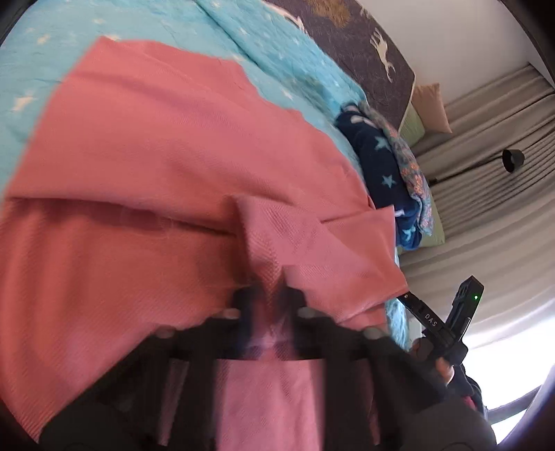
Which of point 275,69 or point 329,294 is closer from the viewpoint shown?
point 329,294

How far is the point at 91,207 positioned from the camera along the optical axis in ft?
0.250

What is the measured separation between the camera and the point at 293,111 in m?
0.247

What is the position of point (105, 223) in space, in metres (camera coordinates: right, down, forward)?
(-0.078, 0.002, 0.080)

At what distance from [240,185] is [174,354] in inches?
4.19

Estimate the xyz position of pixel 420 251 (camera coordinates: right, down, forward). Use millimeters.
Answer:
(926, 198, 1057)

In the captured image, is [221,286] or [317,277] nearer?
[221,286]

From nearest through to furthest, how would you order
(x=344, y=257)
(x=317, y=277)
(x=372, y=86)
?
1. (x=317, y=277)
2. (x=344, y=257)
3. (x=372, y=86)

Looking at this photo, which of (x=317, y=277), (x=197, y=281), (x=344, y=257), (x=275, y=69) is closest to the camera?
(x=197, y=281)

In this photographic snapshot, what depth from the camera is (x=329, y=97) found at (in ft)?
1.901

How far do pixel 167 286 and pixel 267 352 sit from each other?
0.217 ft

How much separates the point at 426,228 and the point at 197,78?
0.498 m

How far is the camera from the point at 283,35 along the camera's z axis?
436 mm

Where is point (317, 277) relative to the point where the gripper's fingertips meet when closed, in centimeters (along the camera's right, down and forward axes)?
(3.5, 0.7, 1.4)

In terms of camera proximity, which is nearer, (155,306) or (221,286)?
(155,306)

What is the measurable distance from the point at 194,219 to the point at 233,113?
10.1cm

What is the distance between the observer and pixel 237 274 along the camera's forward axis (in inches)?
4.76

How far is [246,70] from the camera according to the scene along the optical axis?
0.793ft

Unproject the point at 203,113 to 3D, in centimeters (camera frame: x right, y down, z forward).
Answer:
(-4.8, -7.7, 13.7)

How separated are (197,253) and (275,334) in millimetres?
62

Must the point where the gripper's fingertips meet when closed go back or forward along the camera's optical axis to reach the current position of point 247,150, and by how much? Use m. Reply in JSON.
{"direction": "forward", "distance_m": 0.025}

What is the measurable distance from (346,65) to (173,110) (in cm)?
82.9

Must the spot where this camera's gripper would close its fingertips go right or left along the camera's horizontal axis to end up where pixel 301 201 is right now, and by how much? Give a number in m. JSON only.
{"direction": "right", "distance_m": 0.027}

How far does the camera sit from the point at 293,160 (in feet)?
0.635

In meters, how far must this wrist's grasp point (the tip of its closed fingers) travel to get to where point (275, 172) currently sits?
0.081

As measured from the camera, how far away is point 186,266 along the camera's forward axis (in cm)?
10.2

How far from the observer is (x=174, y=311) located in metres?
0.087
